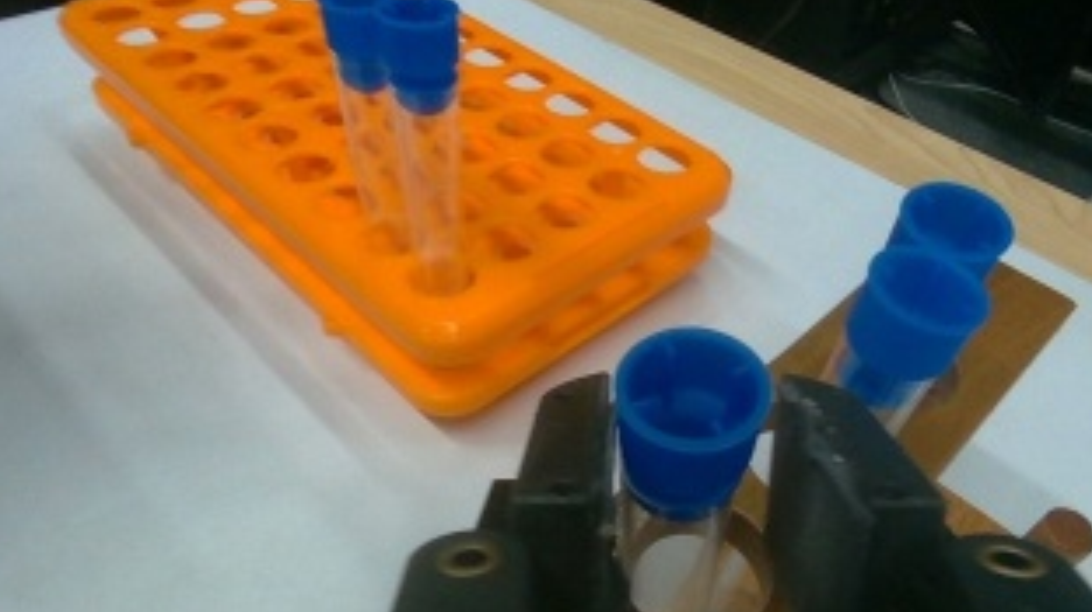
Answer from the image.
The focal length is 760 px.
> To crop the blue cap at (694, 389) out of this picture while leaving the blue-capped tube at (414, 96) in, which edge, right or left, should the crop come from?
right
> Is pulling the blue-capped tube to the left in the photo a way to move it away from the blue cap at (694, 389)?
yes
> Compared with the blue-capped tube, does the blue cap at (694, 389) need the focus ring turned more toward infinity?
no
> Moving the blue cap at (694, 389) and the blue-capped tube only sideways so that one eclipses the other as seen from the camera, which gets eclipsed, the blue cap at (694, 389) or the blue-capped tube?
the blue-capped tube
